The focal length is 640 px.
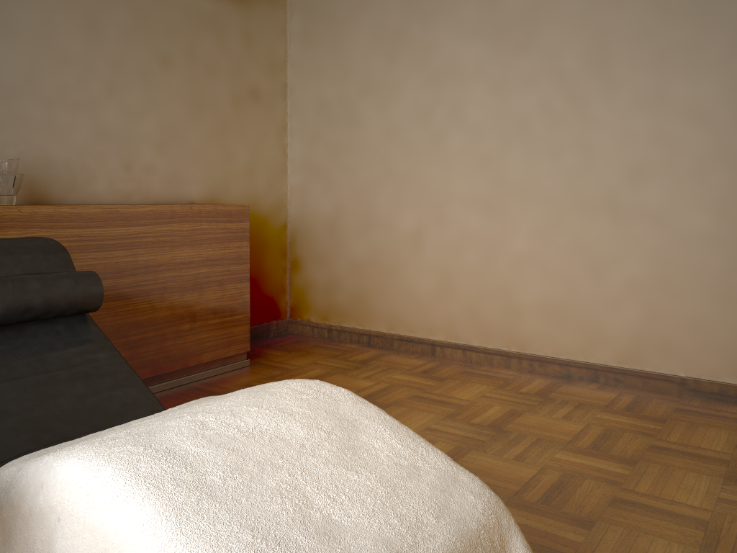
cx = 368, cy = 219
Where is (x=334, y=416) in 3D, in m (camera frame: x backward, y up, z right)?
(-1.28, -0.40, -0.07)

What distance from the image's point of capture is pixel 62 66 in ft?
10.1

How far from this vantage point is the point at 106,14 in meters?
3.25

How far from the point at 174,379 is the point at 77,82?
5.05ft

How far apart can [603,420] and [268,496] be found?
206cm

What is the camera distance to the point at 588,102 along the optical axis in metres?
3.20

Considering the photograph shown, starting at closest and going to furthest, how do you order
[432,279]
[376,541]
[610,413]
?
[376,541], [610,413], [432,279]

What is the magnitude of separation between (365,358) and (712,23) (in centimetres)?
246

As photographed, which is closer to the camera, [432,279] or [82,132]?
[82,132]

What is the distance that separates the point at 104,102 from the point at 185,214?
0.74 metres

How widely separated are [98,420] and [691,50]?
9.35 ft

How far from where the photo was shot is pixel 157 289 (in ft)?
9.89

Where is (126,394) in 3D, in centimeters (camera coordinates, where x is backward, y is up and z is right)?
(-177, -49, -67)

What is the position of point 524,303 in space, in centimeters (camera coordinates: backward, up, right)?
(-342, -45, 84)

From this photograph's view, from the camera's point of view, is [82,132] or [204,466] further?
[82,132]

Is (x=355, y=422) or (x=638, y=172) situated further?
(x=638, y=172)

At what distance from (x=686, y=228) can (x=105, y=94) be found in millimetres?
2927

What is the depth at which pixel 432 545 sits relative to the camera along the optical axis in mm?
1029

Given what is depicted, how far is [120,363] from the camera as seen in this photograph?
1.87 meters

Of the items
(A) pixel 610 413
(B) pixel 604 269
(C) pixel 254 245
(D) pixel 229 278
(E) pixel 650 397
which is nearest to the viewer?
(A) pixel 610 413

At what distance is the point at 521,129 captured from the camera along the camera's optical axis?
11.2ft

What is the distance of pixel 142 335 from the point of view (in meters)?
2.95

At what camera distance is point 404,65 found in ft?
12.5
